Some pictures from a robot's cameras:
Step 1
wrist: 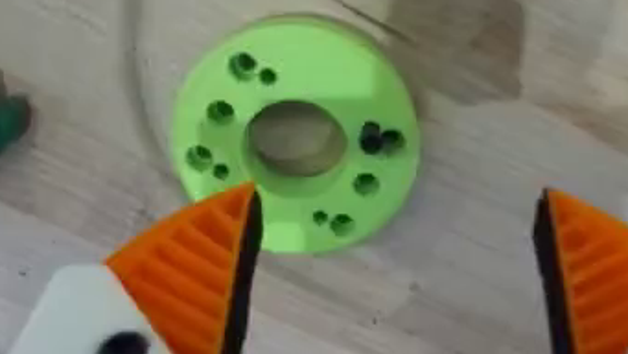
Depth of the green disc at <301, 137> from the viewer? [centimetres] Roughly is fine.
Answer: 26
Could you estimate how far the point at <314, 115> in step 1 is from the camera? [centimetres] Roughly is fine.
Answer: 26
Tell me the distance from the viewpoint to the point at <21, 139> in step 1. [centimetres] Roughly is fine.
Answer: 27
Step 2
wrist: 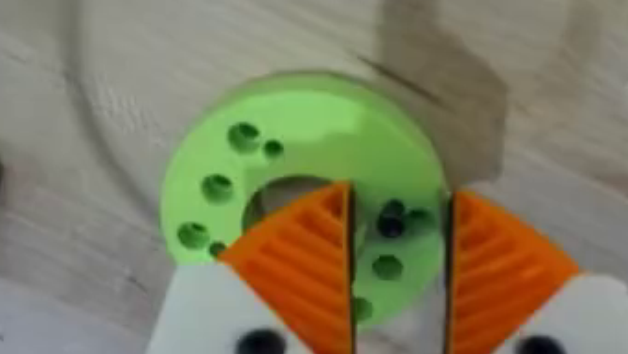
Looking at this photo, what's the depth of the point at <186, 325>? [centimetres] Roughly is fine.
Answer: 15
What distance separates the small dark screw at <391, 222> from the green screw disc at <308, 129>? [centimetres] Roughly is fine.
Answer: 4
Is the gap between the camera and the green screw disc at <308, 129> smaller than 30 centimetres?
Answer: yes
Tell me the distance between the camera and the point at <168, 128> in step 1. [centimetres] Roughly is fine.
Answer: 27
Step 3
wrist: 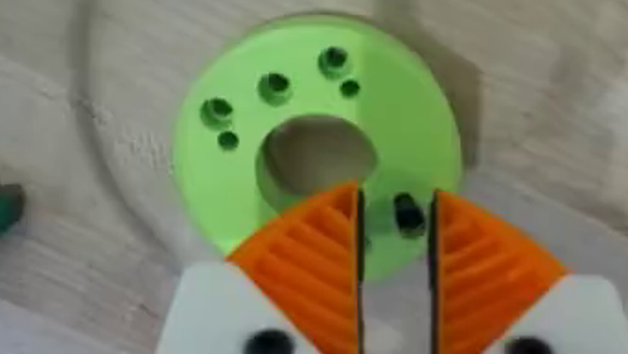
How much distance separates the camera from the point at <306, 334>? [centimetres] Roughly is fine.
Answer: 12
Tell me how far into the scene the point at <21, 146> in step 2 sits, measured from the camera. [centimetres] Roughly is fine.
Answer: 23
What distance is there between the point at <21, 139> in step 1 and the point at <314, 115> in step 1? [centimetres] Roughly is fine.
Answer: 11
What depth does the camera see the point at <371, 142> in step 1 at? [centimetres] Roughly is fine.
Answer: 24
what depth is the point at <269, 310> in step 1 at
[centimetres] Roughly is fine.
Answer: 30
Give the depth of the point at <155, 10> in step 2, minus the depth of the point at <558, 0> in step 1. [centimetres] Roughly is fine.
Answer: -3
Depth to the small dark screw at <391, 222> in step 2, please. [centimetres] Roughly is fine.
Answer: 21
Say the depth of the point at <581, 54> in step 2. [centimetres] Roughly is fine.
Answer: 19
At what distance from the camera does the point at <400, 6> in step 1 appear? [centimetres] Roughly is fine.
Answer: 24
